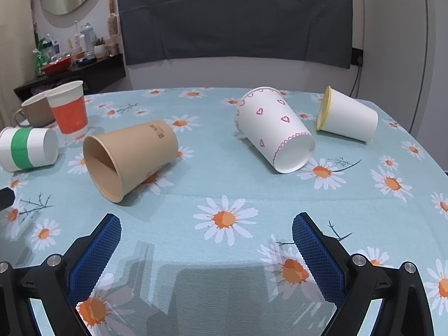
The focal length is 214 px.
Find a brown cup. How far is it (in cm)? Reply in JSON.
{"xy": [131, 161], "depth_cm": 18.2}
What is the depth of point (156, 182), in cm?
22.7
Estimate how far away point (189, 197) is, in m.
0.206
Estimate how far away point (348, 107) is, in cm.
25.4
